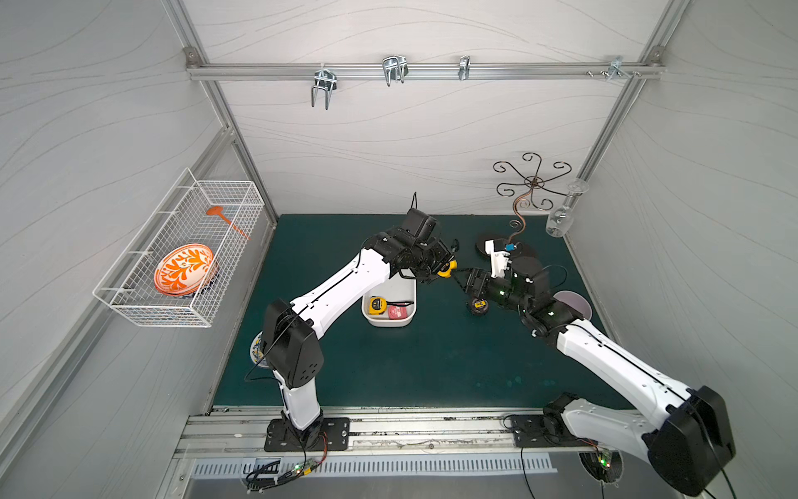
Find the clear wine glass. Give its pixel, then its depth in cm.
(557, 221), 90.2 cm
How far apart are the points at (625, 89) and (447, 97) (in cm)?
51.4
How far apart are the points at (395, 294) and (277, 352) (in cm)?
53.5
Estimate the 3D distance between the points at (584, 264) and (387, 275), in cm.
91.1
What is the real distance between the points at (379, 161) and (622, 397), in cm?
93.1
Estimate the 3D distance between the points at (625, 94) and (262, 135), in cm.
110.9
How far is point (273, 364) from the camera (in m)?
0.49
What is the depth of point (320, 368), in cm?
50.3
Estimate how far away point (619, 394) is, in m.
0.49
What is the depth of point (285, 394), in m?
0.55
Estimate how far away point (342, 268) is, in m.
0.54
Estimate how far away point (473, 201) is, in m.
1.23
